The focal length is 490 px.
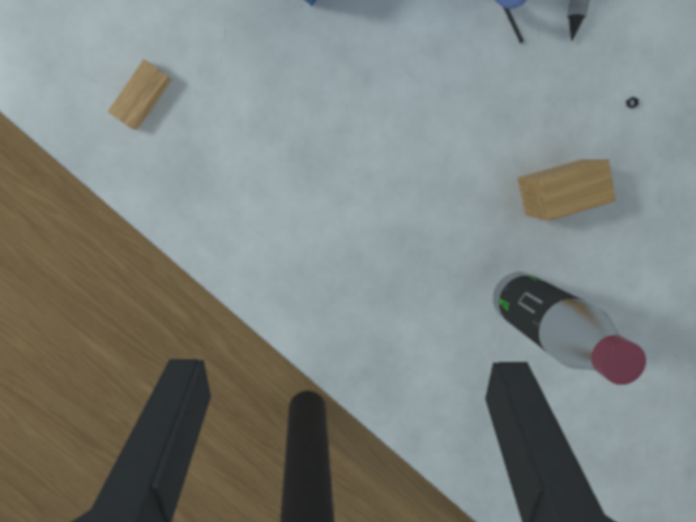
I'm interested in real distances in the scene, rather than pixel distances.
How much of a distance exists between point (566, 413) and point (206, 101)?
1.525ft

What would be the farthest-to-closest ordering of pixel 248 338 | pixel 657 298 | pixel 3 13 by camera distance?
pixel 248 338
pixel 657 298
pixel 3 13

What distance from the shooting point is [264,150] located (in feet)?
1.42

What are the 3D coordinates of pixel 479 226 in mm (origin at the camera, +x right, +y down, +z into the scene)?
(125, -33, 463)

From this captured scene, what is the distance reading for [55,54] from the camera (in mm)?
403

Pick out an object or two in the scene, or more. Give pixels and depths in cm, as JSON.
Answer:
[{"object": "nut", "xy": [635, 102], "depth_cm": 45.0}, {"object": "bottle", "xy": [568, 328], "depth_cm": 35.4}]

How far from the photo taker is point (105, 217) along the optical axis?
3.488 ft

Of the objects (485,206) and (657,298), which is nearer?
(485,206)

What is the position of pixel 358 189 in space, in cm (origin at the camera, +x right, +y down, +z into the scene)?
(1.0, -6.6, 44.6)

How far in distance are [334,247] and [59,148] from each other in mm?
255

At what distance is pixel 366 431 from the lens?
3.983ft

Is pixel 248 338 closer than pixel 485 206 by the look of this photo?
No

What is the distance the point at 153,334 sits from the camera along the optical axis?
112.3 centimetres

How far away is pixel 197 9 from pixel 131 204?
17.7cm

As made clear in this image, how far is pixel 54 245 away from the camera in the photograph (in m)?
1.07

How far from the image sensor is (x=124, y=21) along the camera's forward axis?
0.40 meters

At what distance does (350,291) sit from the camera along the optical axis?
0.47m

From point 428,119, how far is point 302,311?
21.3 cm
